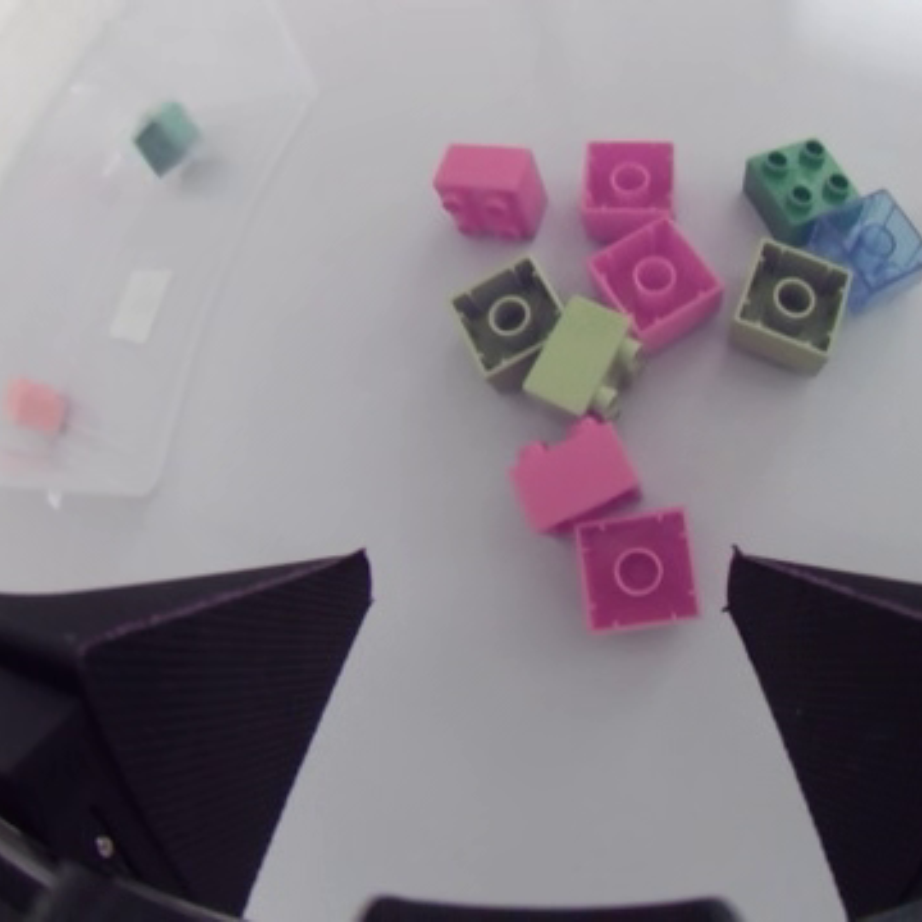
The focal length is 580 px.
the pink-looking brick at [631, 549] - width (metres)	0.030
